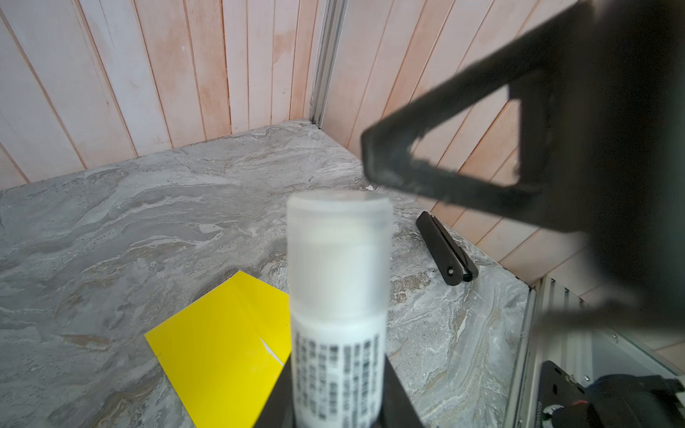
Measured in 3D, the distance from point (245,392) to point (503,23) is 68 cm.
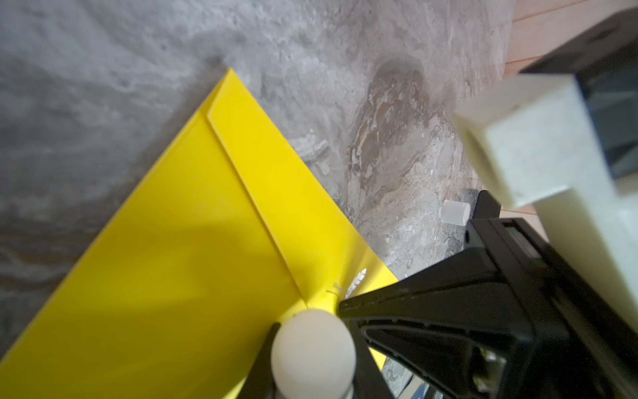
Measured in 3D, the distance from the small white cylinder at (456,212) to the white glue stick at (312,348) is 26 cm.
